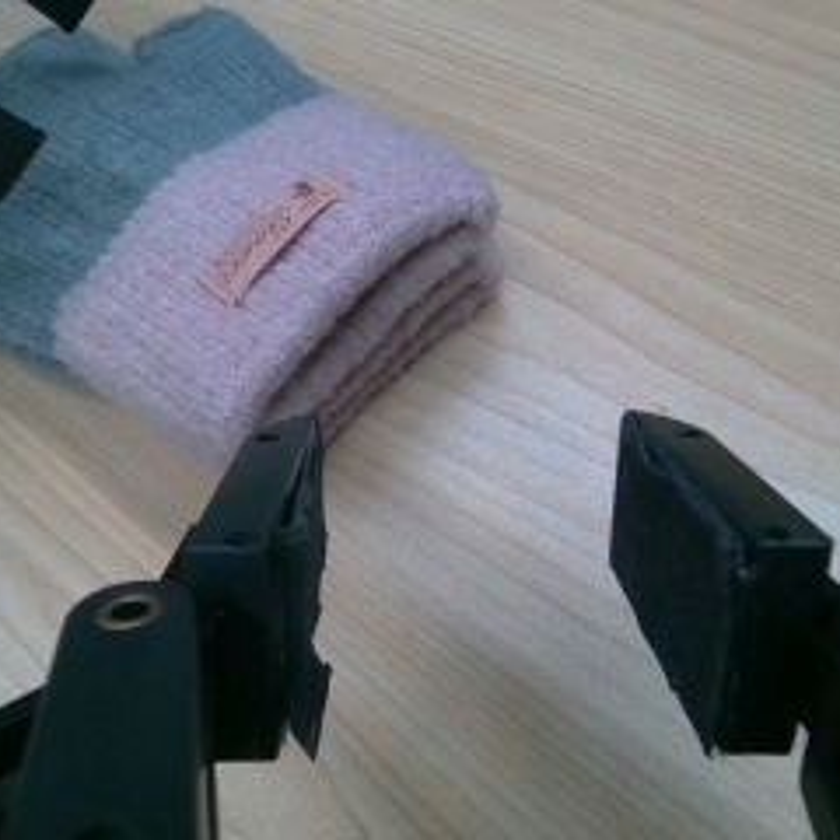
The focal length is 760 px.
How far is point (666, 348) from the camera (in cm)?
16.8
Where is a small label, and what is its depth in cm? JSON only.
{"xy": [278, 222], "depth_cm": 14.0}
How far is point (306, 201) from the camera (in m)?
0.142
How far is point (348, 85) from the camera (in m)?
0.215
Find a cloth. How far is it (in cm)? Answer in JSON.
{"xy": [190, 127], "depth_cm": 17.6}
